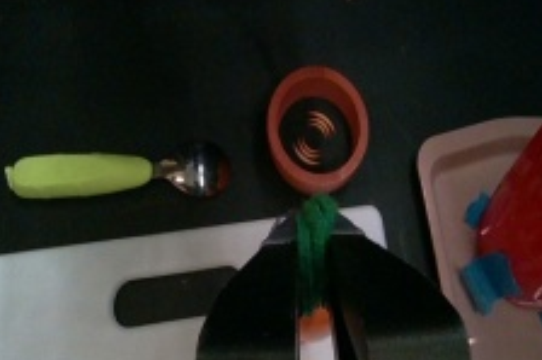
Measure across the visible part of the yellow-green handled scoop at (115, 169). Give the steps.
Physical span ≈ 14.3 cm
Edge pixels: (6, 171), (228, 167)
Span in pixels = √((228 - 6)² + (171 - 167)²) = 222 px
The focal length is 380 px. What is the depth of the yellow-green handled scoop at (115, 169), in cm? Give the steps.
Distance = focal length × physical span / span in pixels = 380 × 14.3 / 222 = 24.5 cm
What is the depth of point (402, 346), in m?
0.071
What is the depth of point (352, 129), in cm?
26.5
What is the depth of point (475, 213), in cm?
26.7
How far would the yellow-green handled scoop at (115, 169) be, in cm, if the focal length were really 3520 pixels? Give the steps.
Distance = focal length × physical span / span in pixels = 3520 × 14.3 / 222 = 226.7 cm
